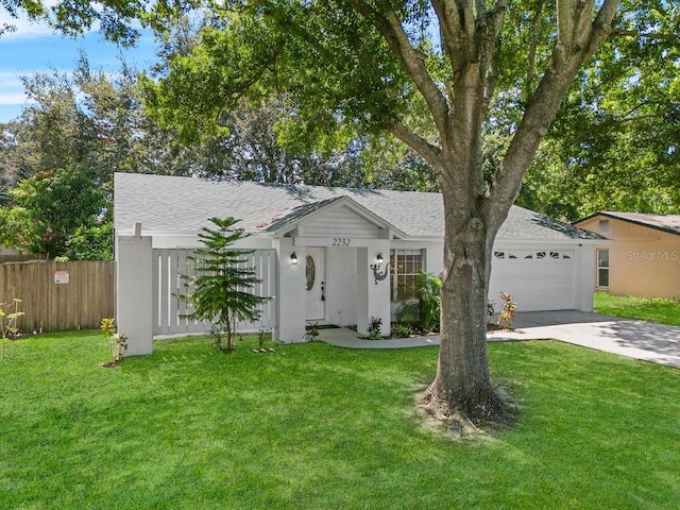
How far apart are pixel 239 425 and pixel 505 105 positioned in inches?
746

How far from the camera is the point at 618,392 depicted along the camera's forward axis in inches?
259

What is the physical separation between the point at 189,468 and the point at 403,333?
7.18 m

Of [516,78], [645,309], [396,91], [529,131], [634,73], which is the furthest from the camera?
[645,309]

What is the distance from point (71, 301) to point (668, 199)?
27.1 m

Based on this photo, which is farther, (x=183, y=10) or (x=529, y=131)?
(x=183, y=10)

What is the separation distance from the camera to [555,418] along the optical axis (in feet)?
18.2

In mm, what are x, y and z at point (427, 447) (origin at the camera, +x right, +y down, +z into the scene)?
(935, 2056, 4715)

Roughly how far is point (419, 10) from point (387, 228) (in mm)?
4573

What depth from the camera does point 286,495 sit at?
373 centimetres

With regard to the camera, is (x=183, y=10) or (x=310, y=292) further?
(x=310, y=292)

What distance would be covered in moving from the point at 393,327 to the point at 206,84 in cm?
704

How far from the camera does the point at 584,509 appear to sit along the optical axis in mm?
3586

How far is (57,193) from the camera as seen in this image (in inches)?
666

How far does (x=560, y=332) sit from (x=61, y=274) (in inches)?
495

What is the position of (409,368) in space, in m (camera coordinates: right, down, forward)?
(1.23, 1.99, 7.79)

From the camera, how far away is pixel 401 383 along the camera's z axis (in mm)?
6914

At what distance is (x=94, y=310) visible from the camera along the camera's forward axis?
11383 millimetres

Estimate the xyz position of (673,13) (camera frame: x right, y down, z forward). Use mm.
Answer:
(7421, -5385, 9852)

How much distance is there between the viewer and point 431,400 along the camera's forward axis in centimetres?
589

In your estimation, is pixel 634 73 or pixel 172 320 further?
pixel 634 73

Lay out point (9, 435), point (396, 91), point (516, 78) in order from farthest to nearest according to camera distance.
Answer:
point (516, 78)
point (396, 91)
point (9, 435)

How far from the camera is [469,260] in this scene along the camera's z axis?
5695 mm
